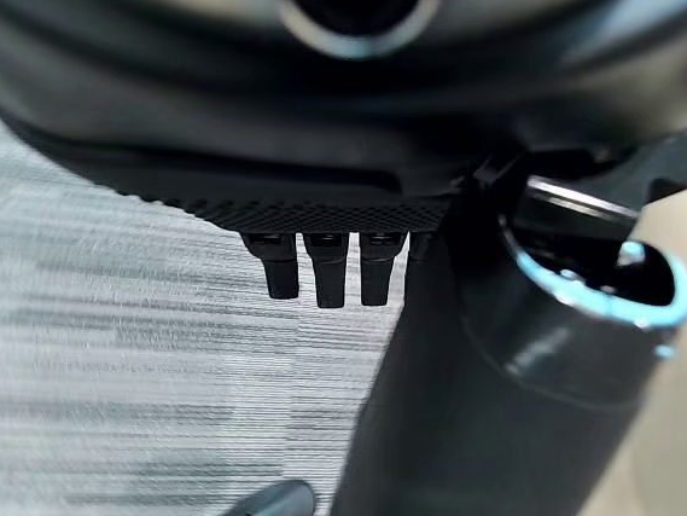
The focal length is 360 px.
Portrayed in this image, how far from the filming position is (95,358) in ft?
1.876

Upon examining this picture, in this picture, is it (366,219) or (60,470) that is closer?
(366,219)

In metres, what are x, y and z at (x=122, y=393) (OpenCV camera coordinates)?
(-0.335, 0.206, 0.565)

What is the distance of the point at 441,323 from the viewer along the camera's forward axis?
6.9cm

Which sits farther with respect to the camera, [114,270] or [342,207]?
[114,270]

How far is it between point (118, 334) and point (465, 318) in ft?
2.124

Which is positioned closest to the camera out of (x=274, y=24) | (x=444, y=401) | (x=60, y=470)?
(x=274, y=24)

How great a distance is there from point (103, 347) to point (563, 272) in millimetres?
671

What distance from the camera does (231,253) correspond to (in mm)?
641

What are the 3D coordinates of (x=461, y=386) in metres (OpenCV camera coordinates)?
(0.022, 0.024, 0.067)

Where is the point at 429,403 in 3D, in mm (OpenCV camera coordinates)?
(17, 29, 72)

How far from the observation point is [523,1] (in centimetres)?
4.2

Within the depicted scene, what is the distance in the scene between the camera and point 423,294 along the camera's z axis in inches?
2.85

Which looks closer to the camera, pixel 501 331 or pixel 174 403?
pixel 501 331

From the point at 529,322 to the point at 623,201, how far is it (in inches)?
1.01

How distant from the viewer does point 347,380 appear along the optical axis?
0.616 metres

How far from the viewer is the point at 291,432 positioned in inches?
23.01

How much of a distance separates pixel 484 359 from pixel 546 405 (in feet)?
0.044

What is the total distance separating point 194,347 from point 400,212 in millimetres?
593

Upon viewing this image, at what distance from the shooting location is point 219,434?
56.9 centimetres

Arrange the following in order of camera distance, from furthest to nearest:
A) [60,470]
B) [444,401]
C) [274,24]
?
[60,470], [444,401], [274,24]

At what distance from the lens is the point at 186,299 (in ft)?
2.005

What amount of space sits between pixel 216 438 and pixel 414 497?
57.9cm
